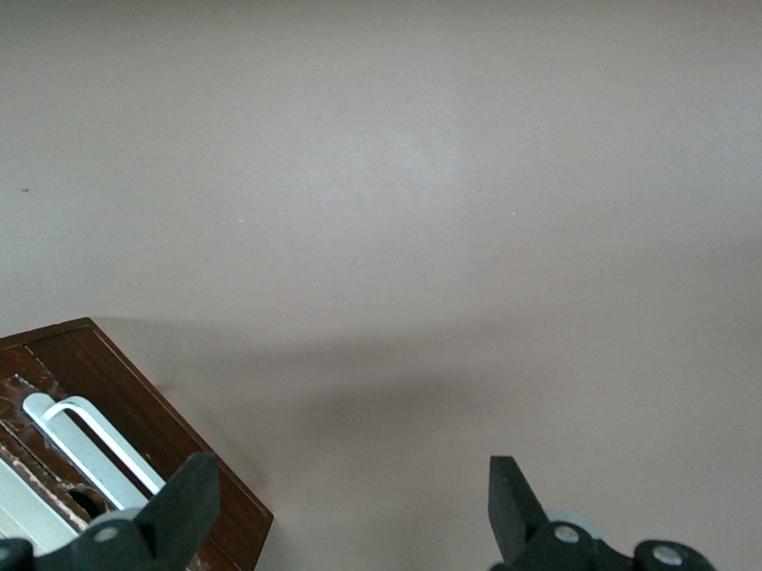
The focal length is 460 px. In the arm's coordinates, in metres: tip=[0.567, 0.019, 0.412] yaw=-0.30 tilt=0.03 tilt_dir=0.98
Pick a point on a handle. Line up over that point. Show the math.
Handle: pixel (100, 431)
Spot straight below the gripper: (370, 288)
Error right in the image ~ -0.252 m
Error up in the image ~ -0.112 m
Image right, in the arm's axes = (cos(yaw), sin(yaw)) = (cos(-0.30), sin(-0.30)) = (0.955, -0.296)
Image up, in the arm's axes = (-sin(yaw), cos(yaw)) = (0.296, 0.955)
Move = error right * image right + error up * image up = -0.252 * (0.955, -0.296) + (-0.112) * (0.296, 0.955) = (-0.274, -0.032) m
New position = tip + move = (0.567, 0.019) + (-0.274, -0.032) = (0.293, -0.013) m
Distance to move = sqrt((-0.274)**2 + (-0.032)**2) = 0.276 m
Already lined up (within 0.02 m)? 0.276 >= 0.02, so no
